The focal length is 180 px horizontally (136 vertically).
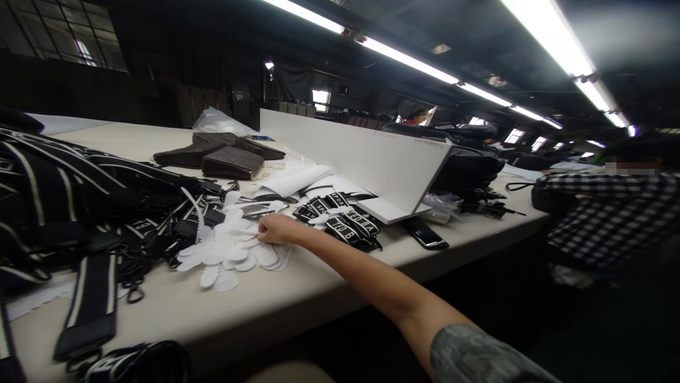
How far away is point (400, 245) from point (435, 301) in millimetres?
234

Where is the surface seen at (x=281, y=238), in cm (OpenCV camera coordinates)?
(-10.4, 11.1, 33.2)

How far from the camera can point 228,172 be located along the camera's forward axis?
647mm

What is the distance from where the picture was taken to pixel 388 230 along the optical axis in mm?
523

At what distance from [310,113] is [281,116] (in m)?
3.849

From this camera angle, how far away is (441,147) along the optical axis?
39.9 centimetres

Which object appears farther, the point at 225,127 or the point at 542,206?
the point at 225,127

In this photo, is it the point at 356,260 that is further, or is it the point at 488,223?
the point at 488,223

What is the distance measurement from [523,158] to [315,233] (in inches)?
162.05

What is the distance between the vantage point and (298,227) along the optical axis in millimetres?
333

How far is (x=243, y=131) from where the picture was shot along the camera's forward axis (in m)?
1.472

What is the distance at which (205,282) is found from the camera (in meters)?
0.286

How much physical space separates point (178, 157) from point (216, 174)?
176 millimetres

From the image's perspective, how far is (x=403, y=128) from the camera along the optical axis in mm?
1393

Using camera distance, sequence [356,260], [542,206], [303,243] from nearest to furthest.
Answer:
[356,260] → [303,243] → [542,206]

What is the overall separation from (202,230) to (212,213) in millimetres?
68

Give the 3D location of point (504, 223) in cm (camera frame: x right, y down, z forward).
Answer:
(63.2, 16.2, 69.3)

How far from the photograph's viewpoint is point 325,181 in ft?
2.052

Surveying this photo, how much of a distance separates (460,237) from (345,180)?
0.420 metres

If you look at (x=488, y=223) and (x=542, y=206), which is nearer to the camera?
(x=488, y=223)

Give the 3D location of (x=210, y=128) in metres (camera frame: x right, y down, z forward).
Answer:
(-0.965, -0.620, 1.393)

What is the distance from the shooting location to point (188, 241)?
337 millimetres

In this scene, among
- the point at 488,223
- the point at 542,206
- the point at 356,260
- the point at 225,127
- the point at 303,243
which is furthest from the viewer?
the point at 225,127
